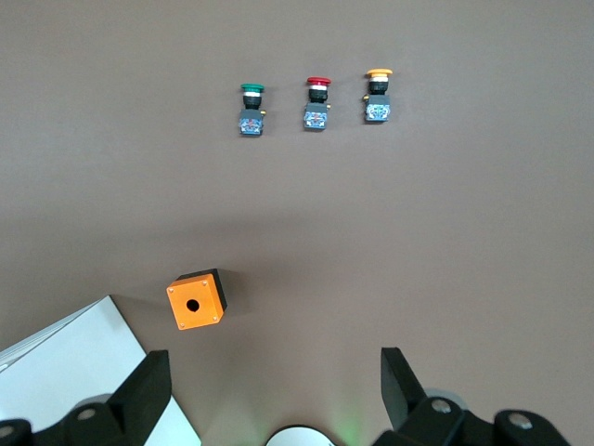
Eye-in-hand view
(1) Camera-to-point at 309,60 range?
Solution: Maybe 22.6 inches.
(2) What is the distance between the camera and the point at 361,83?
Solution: It's roughly 22.7 inches from the lens.
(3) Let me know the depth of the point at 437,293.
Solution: 25.3 inches.
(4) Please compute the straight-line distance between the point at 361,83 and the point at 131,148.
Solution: Around 15.8 inches, point to point.
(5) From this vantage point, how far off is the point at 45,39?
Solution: Roughly 22.9 inches from the viewpoint.
